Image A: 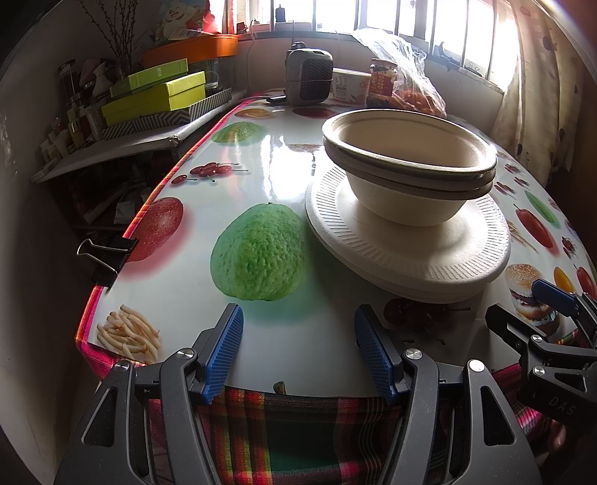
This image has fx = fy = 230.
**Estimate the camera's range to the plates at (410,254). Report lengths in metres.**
In this image, the depth of the plates at (410,254) is roughly 0.137 m.

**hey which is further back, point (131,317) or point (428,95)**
Of point (131,317) and point (428,95), the camera is farther from point (428,95).

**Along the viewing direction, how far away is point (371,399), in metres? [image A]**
Relative to the camera, point (371,399) sits at a depth of 0.097 m.

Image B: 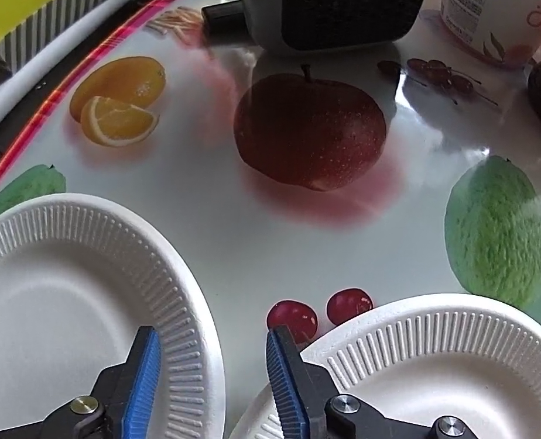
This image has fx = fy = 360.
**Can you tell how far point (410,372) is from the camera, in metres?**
Point (410,372) appears at a camera distance of 0.126 m.

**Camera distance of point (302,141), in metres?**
Looking through the camera, point (302,141) is about 0.185 m away.

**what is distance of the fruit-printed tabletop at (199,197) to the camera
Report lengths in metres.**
From the viewpoint of this photo, the fruit-printed tabletop at (199,197) is 0.171 m away.

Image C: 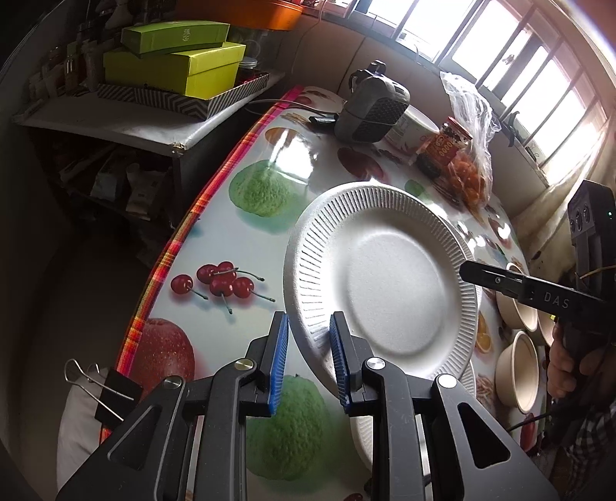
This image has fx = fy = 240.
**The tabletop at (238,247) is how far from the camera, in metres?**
From the lens, the tabletop at (238,247) is about 0.209 m away.

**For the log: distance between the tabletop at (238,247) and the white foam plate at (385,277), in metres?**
The actual distance between the tabletop at (238,247) and the white foam plate at (385,277) is close to 0.129 m.

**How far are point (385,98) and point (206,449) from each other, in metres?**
Measured in 3D, the distance from point (385,98) to point (206,449) is 0.401 m.

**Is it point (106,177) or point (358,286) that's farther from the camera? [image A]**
When point (106,177) and point (358,286) are compared by camera distance, the farther is point (106,177).

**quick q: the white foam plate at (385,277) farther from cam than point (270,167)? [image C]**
No.

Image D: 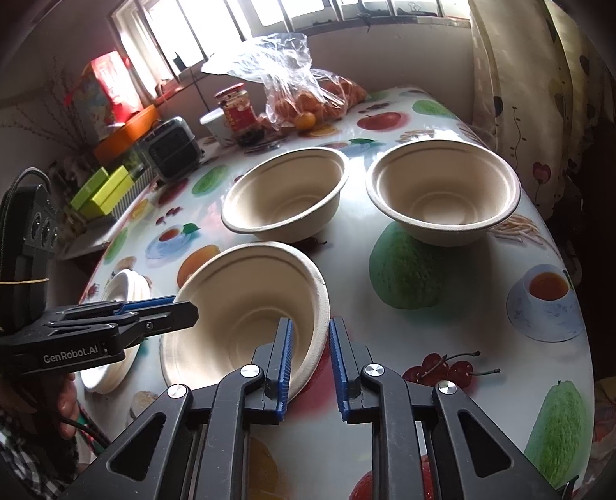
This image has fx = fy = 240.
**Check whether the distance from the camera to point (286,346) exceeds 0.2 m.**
No.

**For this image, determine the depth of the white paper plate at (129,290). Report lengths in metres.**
The distance from the camera to the white paper plate at (129,290) is 0.217 m.

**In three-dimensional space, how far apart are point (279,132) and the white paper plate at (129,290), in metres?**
The Euclidean distance from point (279,132) to the white paper plate at (129,290) measures 0.400 m.

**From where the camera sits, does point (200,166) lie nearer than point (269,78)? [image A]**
Yes.

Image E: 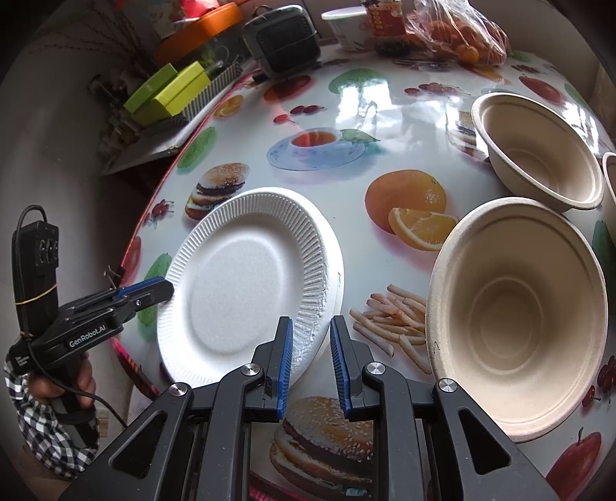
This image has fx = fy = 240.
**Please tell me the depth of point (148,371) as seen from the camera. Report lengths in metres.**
The distance from the camera to point (148,371) is 0.204 m.

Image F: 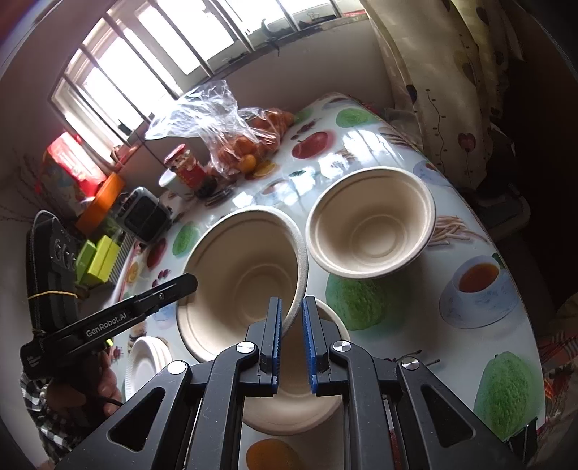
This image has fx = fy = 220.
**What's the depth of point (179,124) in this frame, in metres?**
The depth of point (179,124) is 0.439 m.

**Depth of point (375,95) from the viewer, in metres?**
From where the picture was taken, point (375,95) is about 0.538 m away.

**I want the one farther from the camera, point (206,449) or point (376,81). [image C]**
Between point (376,81) and point (206,449), the one that lies farther from the camera is point (376,81).

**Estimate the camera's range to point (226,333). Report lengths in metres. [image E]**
The z-distance from the camera to point (226,333) is 0.167 m.

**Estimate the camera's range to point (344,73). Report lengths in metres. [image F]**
Point (344,73) lies at roughly 0.489 m from the camera.

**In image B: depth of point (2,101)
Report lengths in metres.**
Along the camera's viewing axis, point (2,101) is 0.231 m out.

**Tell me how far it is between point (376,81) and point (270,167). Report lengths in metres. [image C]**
Measured in 3D, the distance from point (376,81) to point (270,167) is 0.206 m.

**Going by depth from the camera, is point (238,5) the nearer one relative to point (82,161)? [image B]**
No.

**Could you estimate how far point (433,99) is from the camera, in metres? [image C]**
The camera is separated from point (433,99) by 0.501 m.

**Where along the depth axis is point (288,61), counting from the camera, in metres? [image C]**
Seen from the camera, point (288,61) lies at a depth of 0.489 m.

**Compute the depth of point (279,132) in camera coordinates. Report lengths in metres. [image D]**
Point (279,132) has a depth from the camera of 0.452 m.

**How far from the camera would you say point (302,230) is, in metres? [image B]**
From where the picture was taken, point (302,230) is about 0.164 m away.

